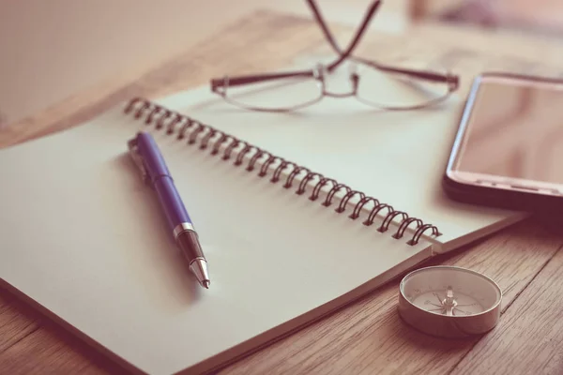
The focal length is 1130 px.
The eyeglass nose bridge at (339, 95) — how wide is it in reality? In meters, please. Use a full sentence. The real-world width of the eyeglass nose bridge at (339, 95) is close to 0.022 meters.
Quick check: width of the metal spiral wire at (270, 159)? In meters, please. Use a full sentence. The width across the metal spiral wire at (270, 159) works out to 0.012 meters.
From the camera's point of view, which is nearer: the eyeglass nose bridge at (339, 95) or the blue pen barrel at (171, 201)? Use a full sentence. When the eyeglass nose bridge at (339, 95) and the blue pen barrel at (171, 201) are compared by distance to the camera, the closer is the blue pen barrel.
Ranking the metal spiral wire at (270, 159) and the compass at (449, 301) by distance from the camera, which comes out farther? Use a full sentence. As for the metal spiral wire at (270, 159) and the compass at (449, 301), the farther away is the metal spiral wire.
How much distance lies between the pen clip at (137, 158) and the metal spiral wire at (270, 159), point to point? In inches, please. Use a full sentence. The direct distance between the pen clip at (137, 158) and the metal spiral wire at (270, 159) works out to 2.7 inches.
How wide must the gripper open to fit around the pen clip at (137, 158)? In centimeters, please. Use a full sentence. The span of the pen clip at (137, 158) from edge to edge is 0.5 centimeters.
